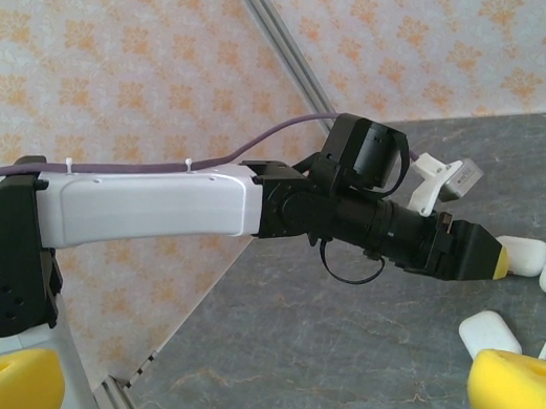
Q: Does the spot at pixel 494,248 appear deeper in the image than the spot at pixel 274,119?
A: No
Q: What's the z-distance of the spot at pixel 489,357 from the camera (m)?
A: 0.086
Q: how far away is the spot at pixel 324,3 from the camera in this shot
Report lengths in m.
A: 0.769
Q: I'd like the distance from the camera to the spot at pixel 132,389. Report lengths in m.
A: 0.695
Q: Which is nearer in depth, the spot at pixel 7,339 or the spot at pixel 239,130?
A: spot at pixel 7,339
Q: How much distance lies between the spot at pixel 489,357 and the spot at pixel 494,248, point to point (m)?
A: 0.358
